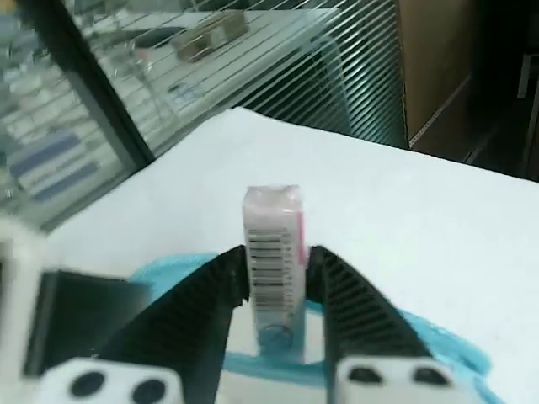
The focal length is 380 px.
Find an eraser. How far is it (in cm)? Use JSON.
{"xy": [272, 245], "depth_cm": 12.1}
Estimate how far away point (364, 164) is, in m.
0.45
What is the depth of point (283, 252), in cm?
12.2
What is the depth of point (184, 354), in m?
0.09
